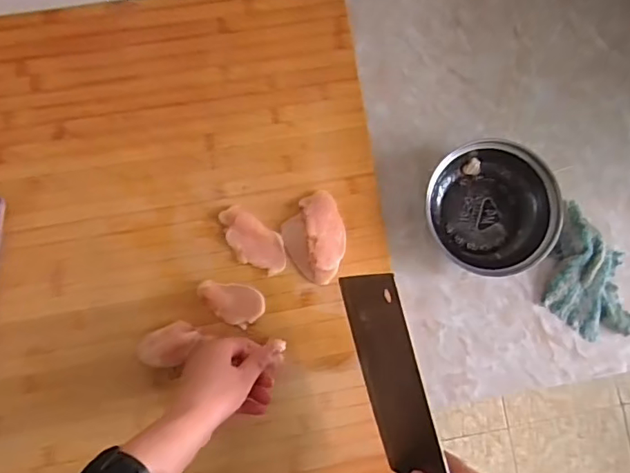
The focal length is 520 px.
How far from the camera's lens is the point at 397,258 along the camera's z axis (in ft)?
1.953

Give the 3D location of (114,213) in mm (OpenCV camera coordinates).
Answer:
(-214, -25, 553)

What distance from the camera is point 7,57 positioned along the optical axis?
56.3 centimetres

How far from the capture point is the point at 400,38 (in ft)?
2.023

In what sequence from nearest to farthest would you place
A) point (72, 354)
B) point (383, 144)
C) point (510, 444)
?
point (72, 354), point (383, 144), point (510, 444)

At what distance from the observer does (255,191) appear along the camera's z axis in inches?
22.29

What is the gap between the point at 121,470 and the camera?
36.6 centimetres

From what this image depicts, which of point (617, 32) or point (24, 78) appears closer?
point (24, 78)

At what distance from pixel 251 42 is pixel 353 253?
0.866 feet

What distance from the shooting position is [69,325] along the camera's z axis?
54.0 centimetres

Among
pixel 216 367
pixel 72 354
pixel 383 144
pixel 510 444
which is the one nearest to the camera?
pixel 216 367

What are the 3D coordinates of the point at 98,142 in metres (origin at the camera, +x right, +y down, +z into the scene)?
(-0.237, -0.102, 0.569)

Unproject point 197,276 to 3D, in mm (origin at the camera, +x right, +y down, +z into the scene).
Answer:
(-125, 42, 552)

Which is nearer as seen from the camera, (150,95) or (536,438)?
(150,95)

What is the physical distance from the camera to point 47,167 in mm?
564

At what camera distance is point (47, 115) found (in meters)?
0.566

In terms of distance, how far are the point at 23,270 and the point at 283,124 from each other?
31.3cm

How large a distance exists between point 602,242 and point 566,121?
152 mm

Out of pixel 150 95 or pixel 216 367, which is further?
pixel 150 95

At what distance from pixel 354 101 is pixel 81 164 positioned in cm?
30.7

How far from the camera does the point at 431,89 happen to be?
1.993 ft

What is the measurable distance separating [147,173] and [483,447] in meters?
1.153

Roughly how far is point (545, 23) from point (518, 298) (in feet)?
1.095
